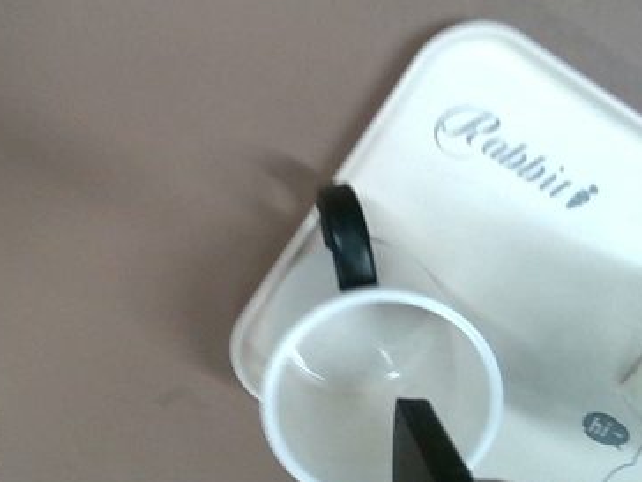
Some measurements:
Right now, the cup at x=376, y=338 is 20.6 centimeters from the gripper tips.
